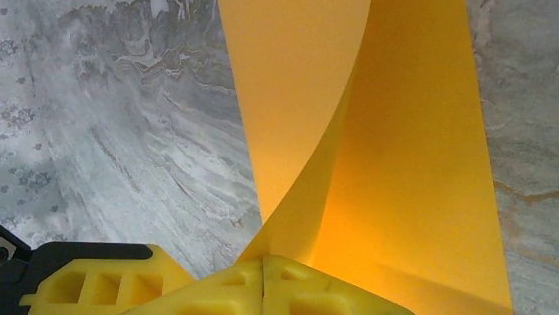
Q: Relative move from jaws to the paper sheet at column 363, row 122 (cm)?
A: 3.1 right, 2.4 up and 3.9 forward
